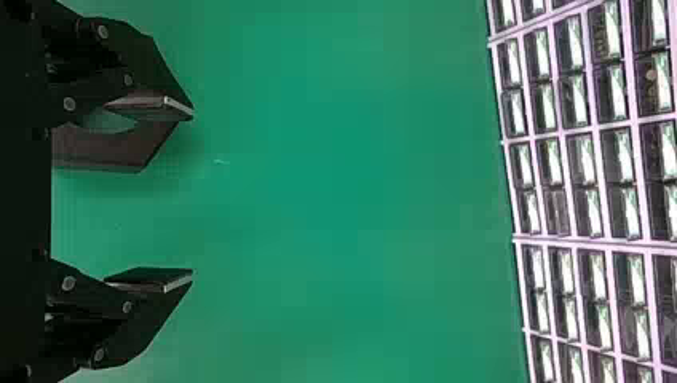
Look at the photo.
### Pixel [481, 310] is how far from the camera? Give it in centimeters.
54.5 cm.

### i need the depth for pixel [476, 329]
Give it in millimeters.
540 mm.

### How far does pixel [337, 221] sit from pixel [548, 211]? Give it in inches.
13.6 in.

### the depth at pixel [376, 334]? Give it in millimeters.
451 mm.

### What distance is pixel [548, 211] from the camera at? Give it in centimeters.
53.5 cm.

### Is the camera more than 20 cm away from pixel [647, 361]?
Yep.

